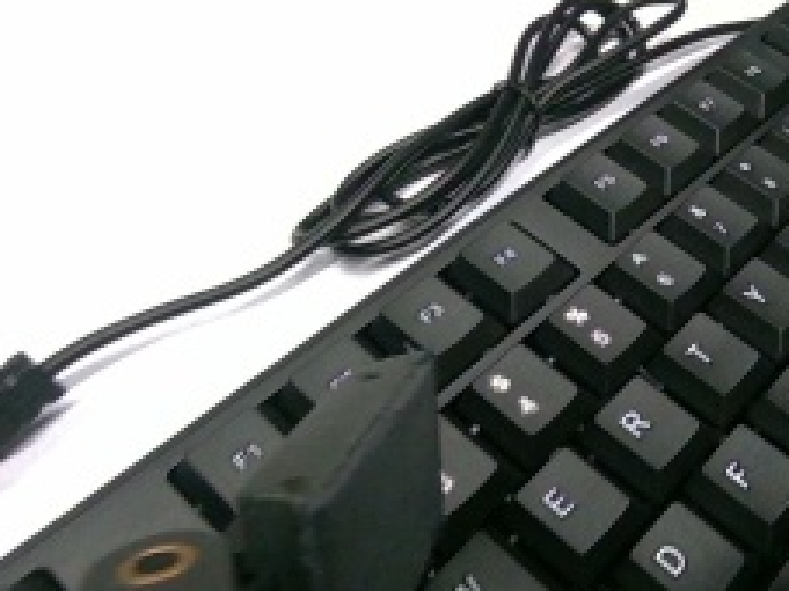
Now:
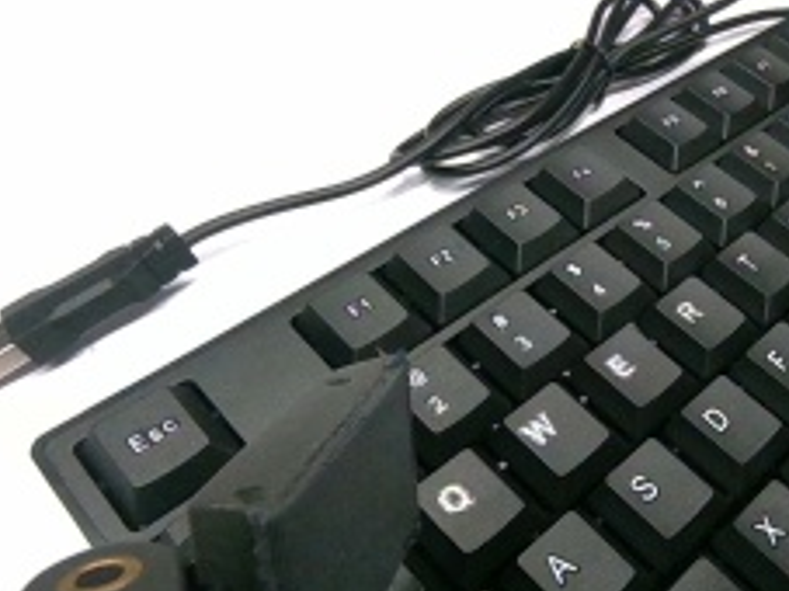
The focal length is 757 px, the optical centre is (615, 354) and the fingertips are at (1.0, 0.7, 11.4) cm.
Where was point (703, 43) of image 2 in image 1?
[640, 71]
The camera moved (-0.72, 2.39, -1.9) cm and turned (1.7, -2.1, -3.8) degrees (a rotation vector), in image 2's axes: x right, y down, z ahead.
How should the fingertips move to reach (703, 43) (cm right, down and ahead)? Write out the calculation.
Same point in image 1: (640, 71)
Lens distortion: small
With the camera's turn undone = (640, 71) rotated by (-1.7, 2.1, 3.8) degrees = (685, 99)
Disparity in y = 99 - 43 = 56 px
Pixels from centre = 99 - 354 = -255 px
Depth = (focal length * move down - pixels from centre * move ahead) / disparity = (757 * 2.39 - (-255) * (-1.9)) / 56 = (1809.23 - 484.5) / 56 = 1324.73 / 56 = 23.7 cm
Right of the camera = (x - centre x) * depth / focal length = (703 - 615) * 23.7 / 757 = 2.8 cm
Down from the camera = (y - centre y) * depth / focal length = (43 - 354) * 23.7 / 757 = -9.7 cm
Offset = (right, down, depth) - fingertips = (2.8, -9.7, 23.7) - (1.0, 0.7, 11.4) = (1.8, -10.4, 12.3) cm
Between the fingers? no
